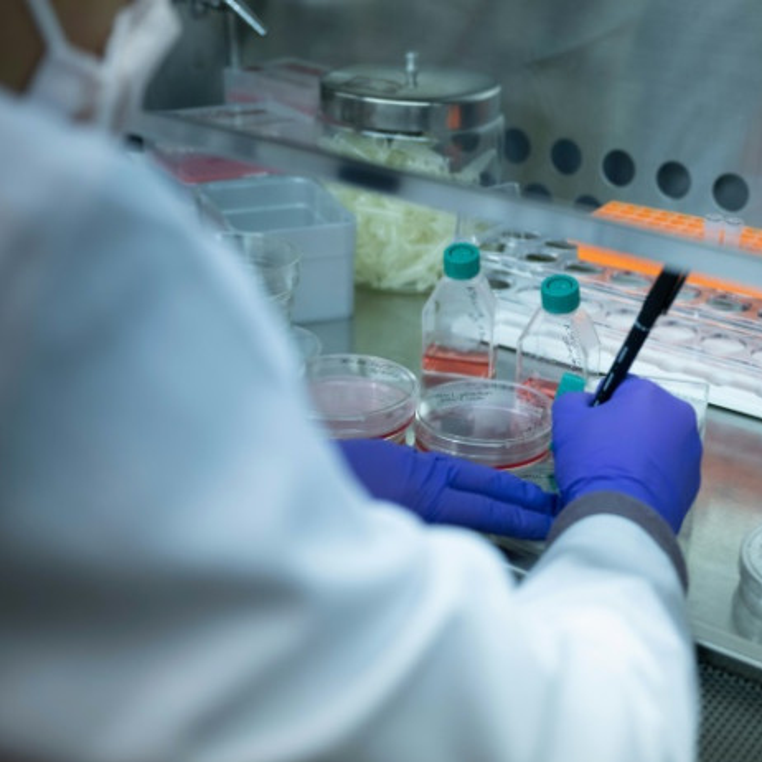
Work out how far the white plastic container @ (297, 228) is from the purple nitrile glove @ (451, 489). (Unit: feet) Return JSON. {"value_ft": 1}
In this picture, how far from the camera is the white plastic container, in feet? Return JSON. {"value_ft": 4}
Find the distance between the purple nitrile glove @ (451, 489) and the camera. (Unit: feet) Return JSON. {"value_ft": 4}
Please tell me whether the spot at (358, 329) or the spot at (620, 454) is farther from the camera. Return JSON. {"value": "spot at (358, 329)"}
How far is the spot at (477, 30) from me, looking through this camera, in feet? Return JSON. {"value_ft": 5}
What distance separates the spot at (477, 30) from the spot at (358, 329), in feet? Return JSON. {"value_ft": 1}
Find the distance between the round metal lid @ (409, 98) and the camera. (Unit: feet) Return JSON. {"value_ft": 5}
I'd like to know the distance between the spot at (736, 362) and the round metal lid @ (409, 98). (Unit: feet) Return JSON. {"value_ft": 1}
